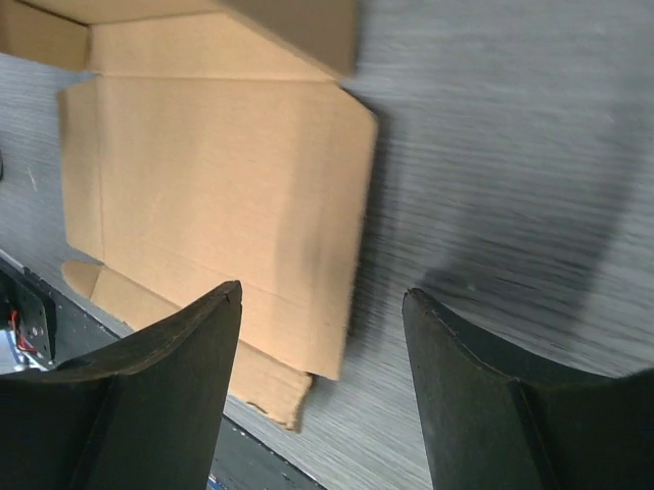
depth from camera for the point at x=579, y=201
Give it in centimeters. Approx. 11.7cm.
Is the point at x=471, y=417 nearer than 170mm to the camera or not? Yes.
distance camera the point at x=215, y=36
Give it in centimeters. Approx. 19.0cm.
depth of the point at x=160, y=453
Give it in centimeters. Approx. 8.0cm.
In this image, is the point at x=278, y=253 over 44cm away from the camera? No.
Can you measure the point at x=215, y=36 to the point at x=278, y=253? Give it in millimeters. Approx. 108mm.
